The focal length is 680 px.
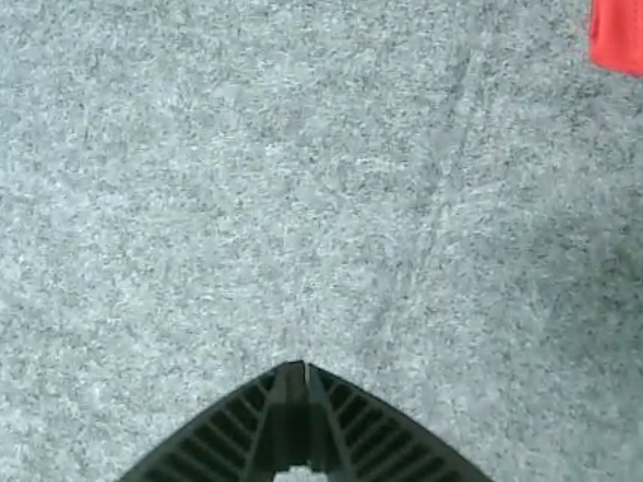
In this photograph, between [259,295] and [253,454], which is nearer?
[253,454]

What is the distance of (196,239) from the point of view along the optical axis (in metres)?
0.26

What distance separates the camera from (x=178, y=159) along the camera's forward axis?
0.26m

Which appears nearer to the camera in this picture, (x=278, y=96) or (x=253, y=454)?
(x=253, y=454)

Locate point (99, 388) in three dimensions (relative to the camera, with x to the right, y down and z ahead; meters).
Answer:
(-0.085, 0.057, 0.262)

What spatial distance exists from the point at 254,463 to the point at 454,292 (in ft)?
0.46

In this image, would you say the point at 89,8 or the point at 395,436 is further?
the point at 89,8

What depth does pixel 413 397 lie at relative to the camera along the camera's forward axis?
0.753 ft

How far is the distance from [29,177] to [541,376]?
0.21 m

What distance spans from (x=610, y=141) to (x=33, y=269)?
0.22 meters

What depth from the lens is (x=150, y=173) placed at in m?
0.27

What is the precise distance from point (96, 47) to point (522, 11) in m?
0.17

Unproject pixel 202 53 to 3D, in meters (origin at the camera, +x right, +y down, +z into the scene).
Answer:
(-0.046, -0.072, 0.266)

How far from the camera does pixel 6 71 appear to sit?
29.0 cm

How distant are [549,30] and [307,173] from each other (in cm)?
9.6

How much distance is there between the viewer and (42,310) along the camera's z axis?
10.74 inches

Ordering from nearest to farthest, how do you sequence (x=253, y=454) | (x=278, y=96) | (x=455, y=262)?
(x=253, y=454) → (x=455, y=262) → (x=278, y=96)

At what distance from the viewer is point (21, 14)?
11.45 inches

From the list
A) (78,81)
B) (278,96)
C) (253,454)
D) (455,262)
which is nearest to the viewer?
(253,454)

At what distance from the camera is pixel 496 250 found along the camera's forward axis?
228 millimetres

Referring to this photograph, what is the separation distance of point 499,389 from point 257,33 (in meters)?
0.16

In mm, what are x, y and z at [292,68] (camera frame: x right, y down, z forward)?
(-11, -64, 255)

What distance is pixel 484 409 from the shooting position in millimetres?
222
